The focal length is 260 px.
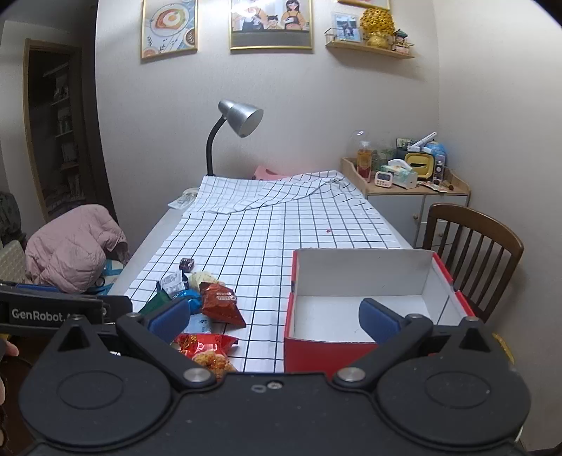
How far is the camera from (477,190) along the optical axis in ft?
3.234

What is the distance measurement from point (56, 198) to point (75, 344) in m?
3.894

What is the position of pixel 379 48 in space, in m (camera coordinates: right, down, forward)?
(0.490, -0.904, 0.930)

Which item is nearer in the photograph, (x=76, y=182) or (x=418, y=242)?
(x=418, y=242)

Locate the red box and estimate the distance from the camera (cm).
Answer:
(315, 353), 31.1 cm

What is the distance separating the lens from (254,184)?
113.7cm

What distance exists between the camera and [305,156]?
1.273m

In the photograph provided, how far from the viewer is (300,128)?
1.206m

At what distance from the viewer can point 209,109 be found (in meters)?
1.127

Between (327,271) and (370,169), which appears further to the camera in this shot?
(370,169)

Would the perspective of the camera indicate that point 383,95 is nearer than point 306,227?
No

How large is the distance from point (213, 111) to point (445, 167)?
4.052 ft

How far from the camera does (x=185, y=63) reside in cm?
100.2

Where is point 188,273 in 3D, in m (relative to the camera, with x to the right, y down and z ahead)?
(-0.214, 0.085, 0.611)

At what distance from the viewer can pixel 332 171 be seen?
112.8cm

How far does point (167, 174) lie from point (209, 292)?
1.009 metres

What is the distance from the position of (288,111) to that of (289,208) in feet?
1.808

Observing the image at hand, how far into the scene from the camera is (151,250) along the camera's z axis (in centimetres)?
71.0
